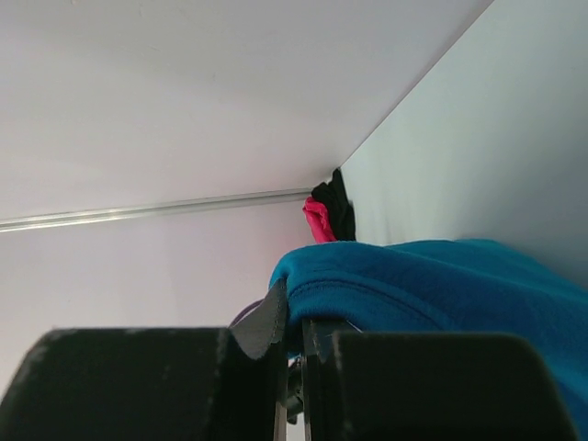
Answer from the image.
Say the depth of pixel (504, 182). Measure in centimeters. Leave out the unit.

30.7

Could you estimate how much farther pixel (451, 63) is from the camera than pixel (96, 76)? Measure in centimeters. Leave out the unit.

4.9

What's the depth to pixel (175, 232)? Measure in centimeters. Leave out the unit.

94.0

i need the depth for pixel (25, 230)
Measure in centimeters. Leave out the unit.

87.9

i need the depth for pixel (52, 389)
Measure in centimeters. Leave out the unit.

3.3

